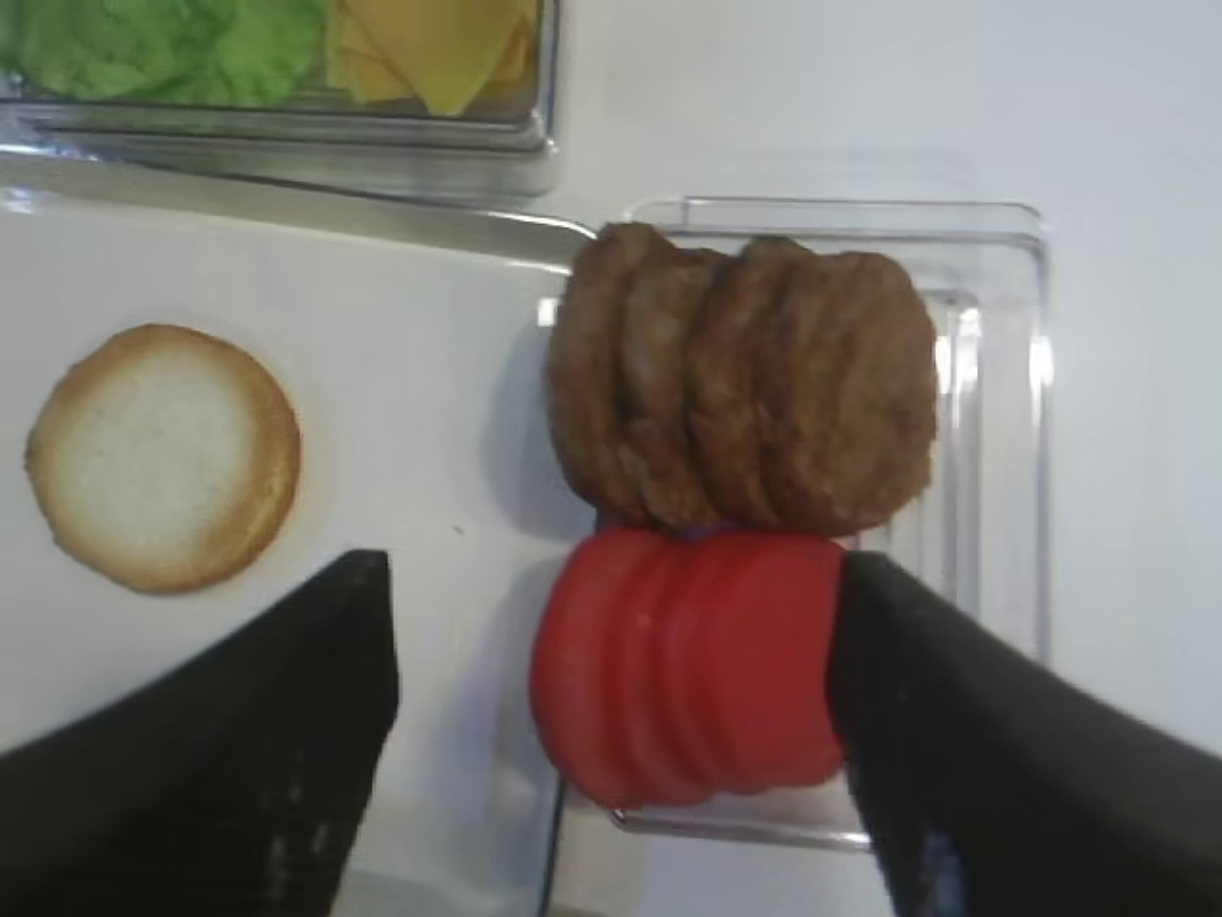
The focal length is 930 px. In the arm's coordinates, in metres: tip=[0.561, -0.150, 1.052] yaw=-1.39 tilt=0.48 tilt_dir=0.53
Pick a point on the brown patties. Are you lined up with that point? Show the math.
Brown patties: at (745, 383)
Going straight down, the gripper lands at: (705, 550)
Gap right in the picture ≈ 0.013 m
Gap up in the picture ≈ 0.050 m
Picture right, in the arm's axes = (cos(yaw), sin(yaw)) = (cos(-1.39), sin(-1.39)) = (0.180, -0.984)
Picture up, in the arm's axes = (-sin(yaw), cos(yaw)) = (0.984, 0.180)
Move = gap right × picture right + gap up × picture up = 0.013 × (0.180, -0.984) + 0.050 × (0.984, 0.180) = (0.052, -0.004) m
Goal = tip + move = (0.561, -0.150) + (0.052, -0.004) = (0.613, -0.154) m
Length of the move = √(0.052² + (-0.004)²) = 0.052 m
Lined up (within 0.02 m)? 0.052 ≥ 0.02, so no
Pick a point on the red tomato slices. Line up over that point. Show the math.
Red tomato slices: at (688, 660)
Going straight down, the gripper lands at: (705, 550)
Gap right in the picture ≈ -0.005 m
Gap up in the picture ≈ -0.032 m
Picture right, in the arm's axes = (cos(yaw), sin(yaw)) = (cos(-1.39), sin(-1.39)) = (0.180, -0.984)
Picture up, in the arm's axes = (-sin(yaw), cos(yaw)) = (0.984, 0.180)
Move = gap right × picture right + gap up × picture up = -0.005 × (0.180, -0.984) + (-0.032) × (0.984, 0.180) = (-0.032, -0.001) m
Goal = tip + move = (0.561, -0.150) + (-0.032, -0.001) = (0.529, -0.151) m
Length of the move = √((-0.032)² + (-0.001)²) = 0.032 m
Lined up before moving (within 0.02 m)? 0.032 ≥ 0.02, so no
